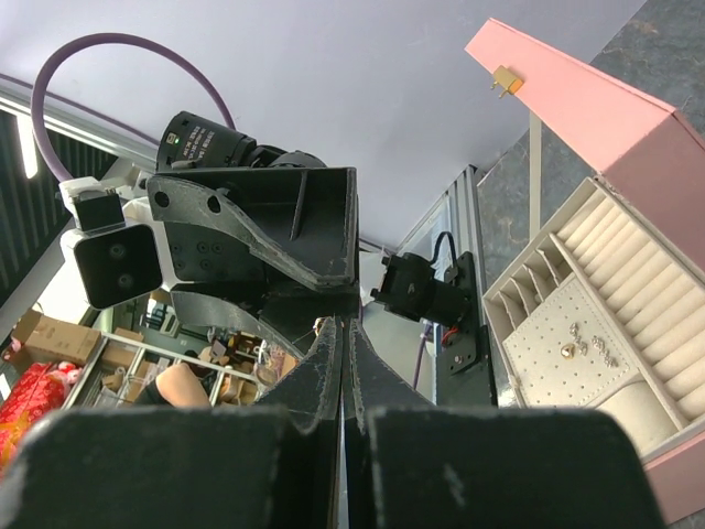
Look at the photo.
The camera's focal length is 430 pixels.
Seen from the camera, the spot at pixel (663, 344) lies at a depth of 286 mm.
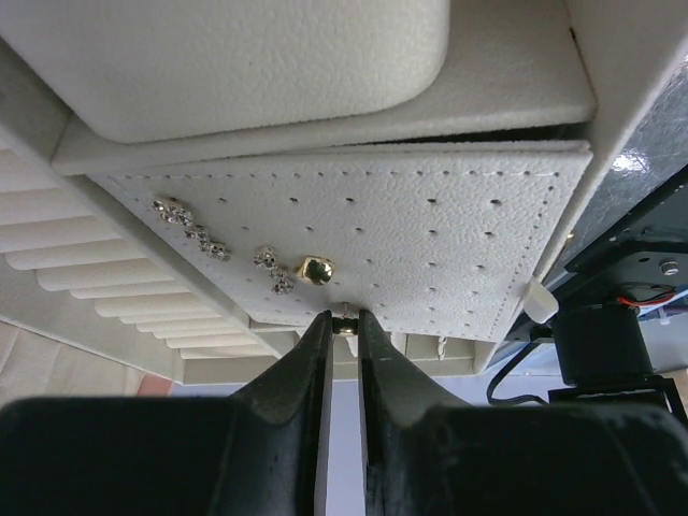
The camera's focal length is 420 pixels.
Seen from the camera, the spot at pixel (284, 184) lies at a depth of 83 mm.
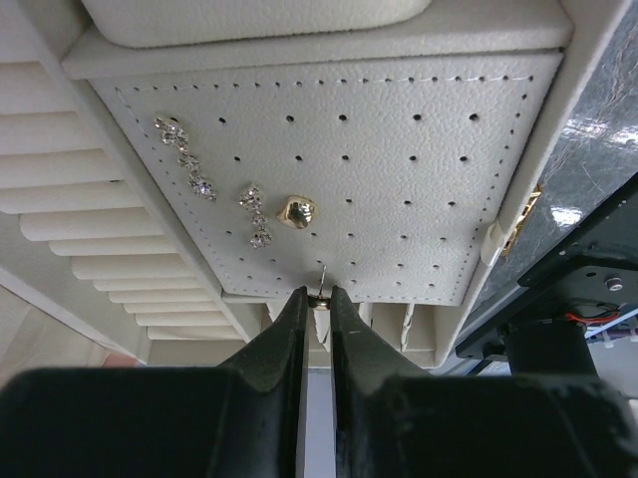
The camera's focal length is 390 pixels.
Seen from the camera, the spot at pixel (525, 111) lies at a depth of 80 mm.
